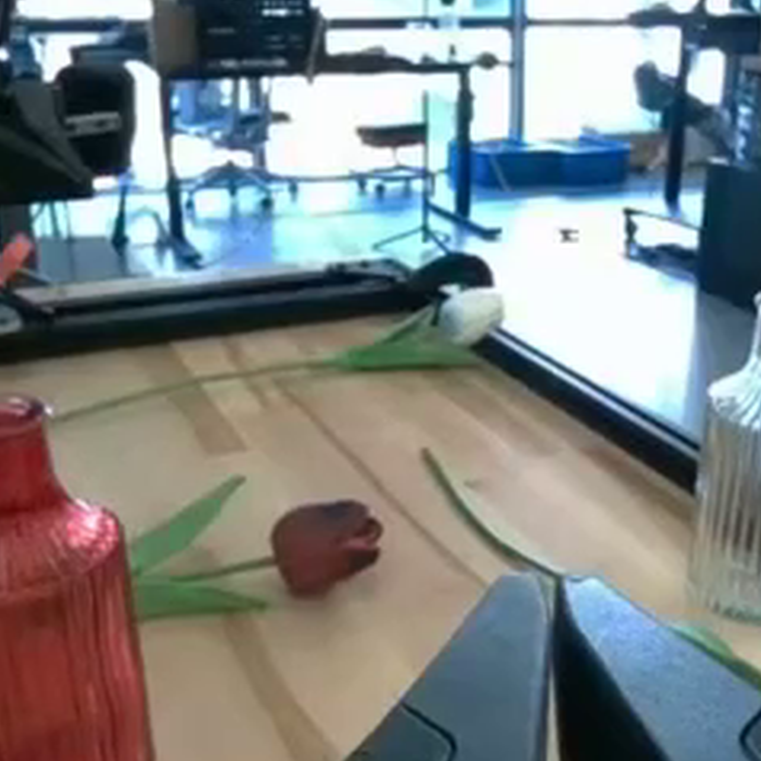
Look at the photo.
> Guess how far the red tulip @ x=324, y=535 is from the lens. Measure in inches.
approximately 16.4 in
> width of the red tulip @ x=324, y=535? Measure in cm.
approximately 4.2 cm
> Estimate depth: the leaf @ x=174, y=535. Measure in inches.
approximately 17.3 in
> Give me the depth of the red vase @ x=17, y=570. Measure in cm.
approximately 27.5 cm
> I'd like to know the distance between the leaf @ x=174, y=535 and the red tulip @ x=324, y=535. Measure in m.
approximately 0.070 m
